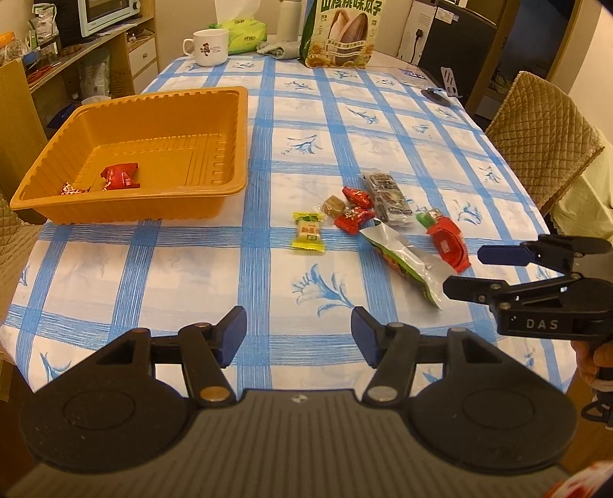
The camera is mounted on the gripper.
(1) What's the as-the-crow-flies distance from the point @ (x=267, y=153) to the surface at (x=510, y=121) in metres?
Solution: About 0.99 m apart.
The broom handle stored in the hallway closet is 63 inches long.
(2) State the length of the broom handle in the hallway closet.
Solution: 63 inches
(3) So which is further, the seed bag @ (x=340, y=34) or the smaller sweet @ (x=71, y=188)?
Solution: Farther: the seed bag
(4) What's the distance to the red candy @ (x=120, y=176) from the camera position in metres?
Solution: 0.27 m or so.
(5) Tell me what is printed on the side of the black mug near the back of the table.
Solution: The mug is white, with a dark printed design.
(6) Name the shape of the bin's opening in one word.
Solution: Rectangular
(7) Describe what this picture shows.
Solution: Robot grippers reach over a table with a checkered cloth, where small wrapped snacks lie scattered beside a plastic bin.
